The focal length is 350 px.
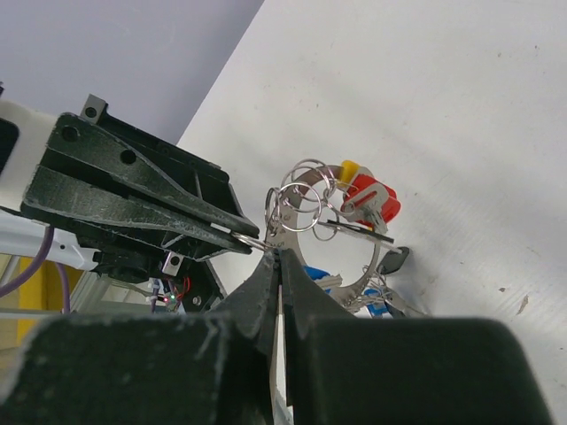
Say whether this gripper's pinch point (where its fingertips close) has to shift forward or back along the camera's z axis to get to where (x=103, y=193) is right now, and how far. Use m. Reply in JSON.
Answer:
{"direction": "forward", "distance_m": 0.026}

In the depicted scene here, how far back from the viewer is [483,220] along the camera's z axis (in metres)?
0.284

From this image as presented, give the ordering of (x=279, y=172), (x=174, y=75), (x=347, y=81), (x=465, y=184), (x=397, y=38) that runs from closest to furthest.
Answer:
(x=465, y=184)
(x=397, y=38)
(x=347, y=81)
(x=279, y=172)
(x=174, y=75)

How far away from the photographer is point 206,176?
8.69 inches

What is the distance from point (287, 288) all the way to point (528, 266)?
0.240 m

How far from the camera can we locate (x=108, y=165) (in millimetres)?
176

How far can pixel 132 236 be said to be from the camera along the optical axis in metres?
0.209

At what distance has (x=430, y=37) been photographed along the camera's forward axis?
368mm

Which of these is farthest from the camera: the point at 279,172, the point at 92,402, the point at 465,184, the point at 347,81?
the point at 279,172

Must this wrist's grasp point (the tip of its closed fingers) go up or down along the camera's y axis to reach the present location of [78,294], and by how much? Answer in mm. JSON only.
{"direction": "down", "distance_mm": 177}

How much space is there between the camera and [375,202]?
0.208 metres

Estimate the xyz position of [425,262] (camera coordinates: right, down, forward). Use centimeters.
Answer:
(12.6, 4.2, 30.6)

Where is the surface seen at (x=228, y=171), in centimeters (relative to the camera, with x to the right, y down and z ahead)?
(-9.1, -7.0, 55.5)

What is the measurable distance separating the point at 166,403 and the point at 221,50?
76.7 centimetres

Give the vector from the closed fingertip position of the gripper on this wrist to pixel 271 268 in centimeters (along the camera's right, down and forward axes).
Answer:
(-0.3, 0.0, -3.4)

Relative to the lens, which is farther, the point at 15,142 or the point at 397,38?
the point at 397,38

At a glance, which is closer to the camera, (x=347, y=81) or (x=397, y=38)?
(x=397, y=38)

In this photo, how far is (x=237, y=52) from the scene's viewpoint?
64.2cm

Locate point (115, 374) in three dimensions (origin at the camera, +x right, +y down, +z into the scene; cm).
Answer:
(-1.5, 1.4, 3.0)

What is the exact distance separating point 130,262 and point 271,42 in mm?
413

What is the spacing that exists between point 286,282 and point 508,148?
0.895 ft

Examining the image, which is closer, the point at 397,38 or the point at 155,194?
the point at 155,194

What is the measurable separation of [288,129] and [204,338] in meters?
0.469

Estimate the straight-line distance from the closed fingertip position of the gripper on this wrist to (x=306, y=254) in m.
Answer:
0.254

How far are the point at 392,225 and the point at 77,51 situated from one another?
1.959ft

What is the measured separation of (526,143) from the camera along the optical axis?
27.8 cm

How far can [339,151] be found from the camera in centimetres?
40.8
